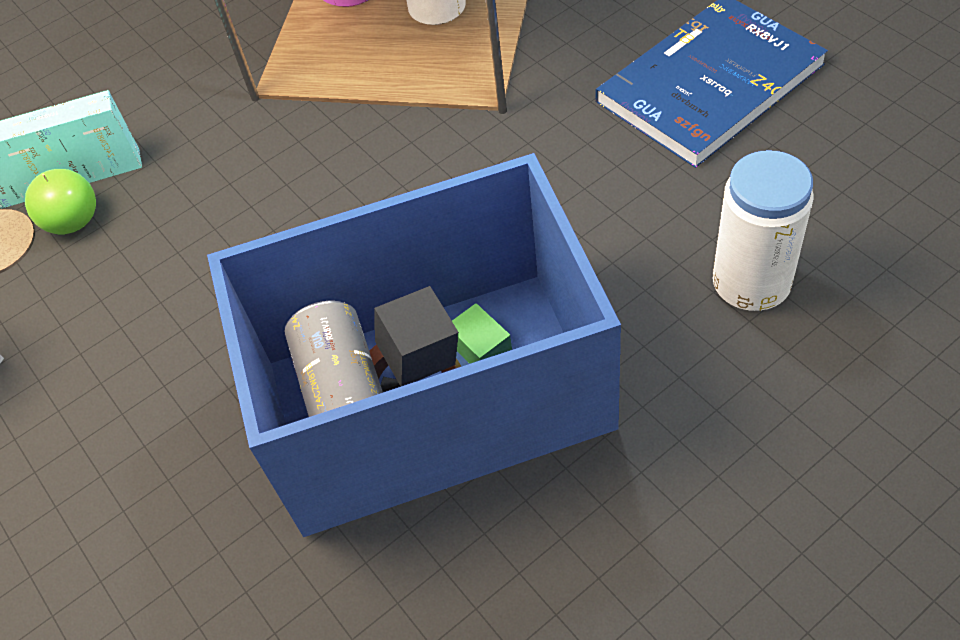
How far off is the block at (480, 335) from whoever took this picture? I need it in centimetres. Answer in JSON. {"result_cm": 97.4}
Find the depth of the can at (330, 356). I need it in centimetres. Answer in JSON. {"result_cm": 87.0}
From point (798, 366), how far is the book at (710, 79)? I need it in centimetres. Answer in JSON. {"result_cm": 37.4}
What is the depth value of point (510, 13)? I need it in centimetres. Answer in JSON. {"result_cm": 128.2}
